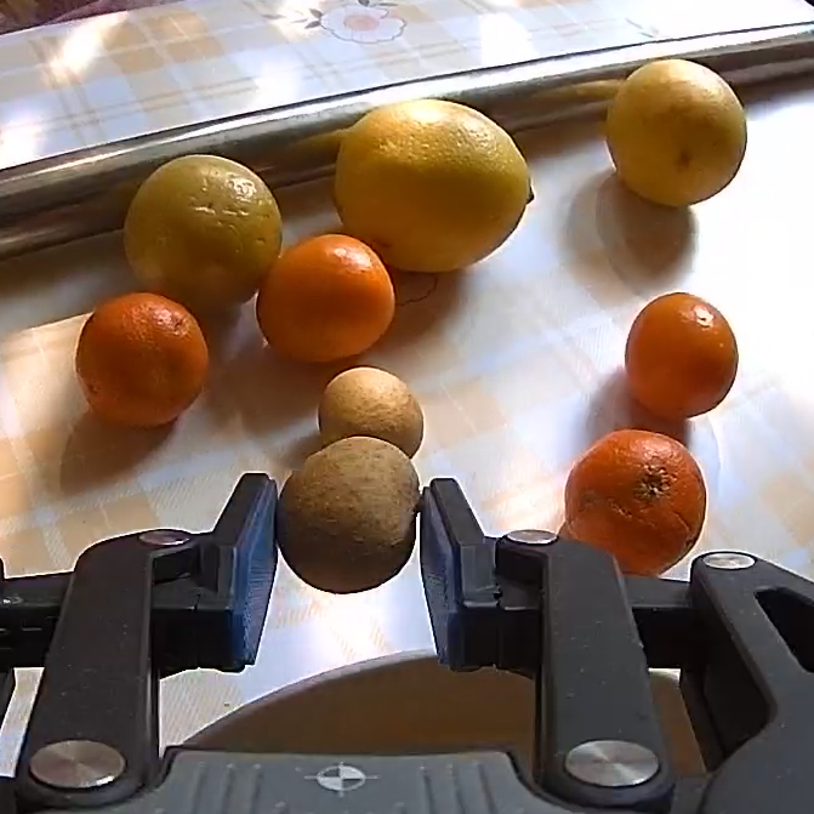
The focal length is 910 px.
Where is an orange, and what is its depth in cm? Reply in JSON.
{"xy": [330, 290], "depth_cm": 24.7}
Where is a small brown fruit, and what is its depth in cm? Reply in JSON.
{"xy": [349, 499], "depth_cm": 14.1}
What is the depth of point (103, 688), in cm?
7.1
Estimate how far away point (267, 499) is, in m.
0.135
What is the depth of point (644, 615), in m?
0.091
